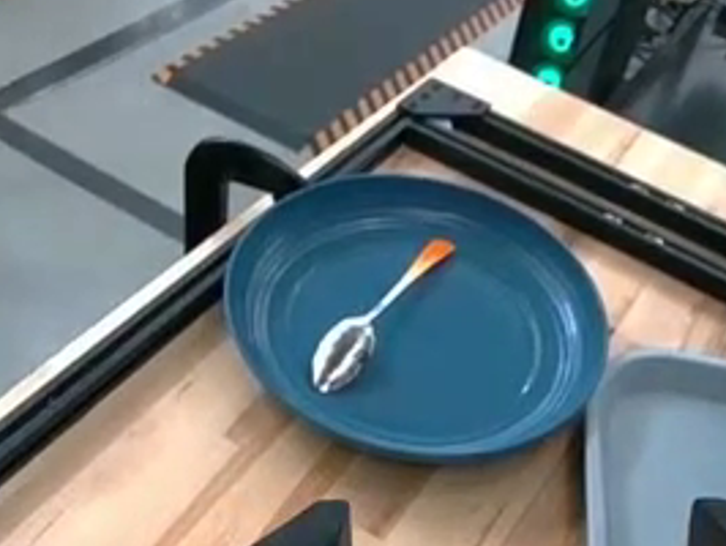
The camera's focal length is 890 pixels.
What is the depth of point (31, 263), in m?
1.797
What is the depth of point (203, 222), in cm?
64.0
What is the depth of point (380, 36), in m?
2.640
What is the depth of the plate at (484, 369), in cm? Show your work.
Real span ≈ 24.7 cm
Edges: (228, 281), (605, 357)
Apparent span = √((605 - 228)² + (357 - 281)²) = 385 px
Depth = focal length × real span / apparent span = 890 × 24.7 / 385 = 57.1 cm
